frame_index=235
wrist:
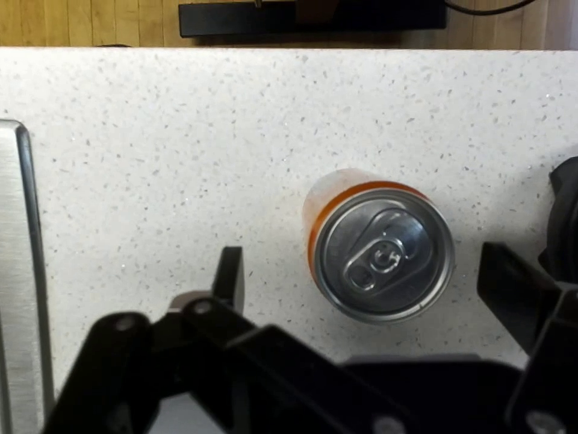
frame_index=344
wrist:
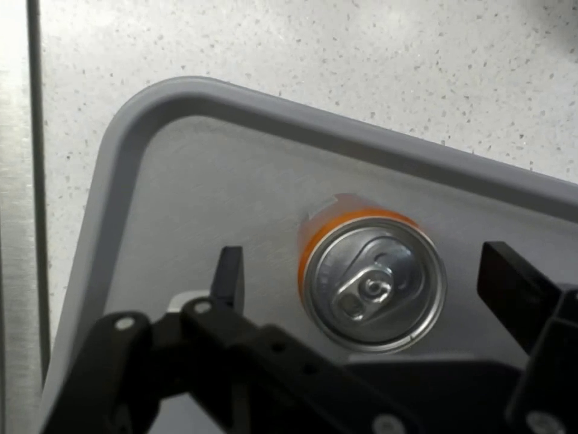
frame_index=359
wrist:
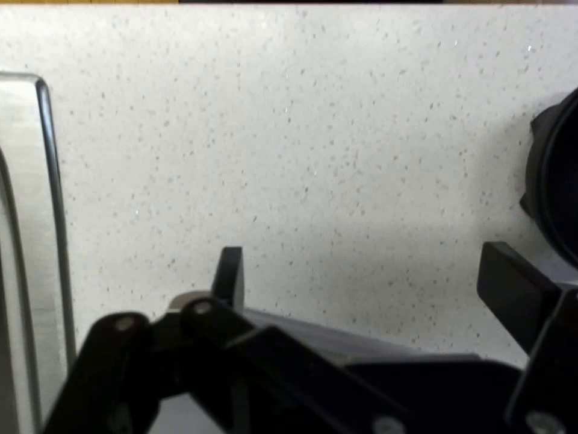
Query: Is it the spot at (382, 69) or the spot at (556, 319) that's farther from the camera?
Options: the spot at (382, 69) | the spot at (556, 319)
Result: the spot at (382, 69)
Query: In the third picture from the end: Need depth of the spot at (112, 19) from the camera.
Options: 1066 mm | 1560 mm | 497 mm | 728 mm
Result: 1066 mm
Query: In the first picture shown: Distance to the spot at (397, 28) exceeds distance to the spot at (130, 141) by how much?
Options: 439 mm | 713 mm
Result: 713 mm
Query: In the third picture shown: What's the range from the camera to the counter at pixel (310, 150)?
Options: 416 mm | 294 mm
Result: 294 mm
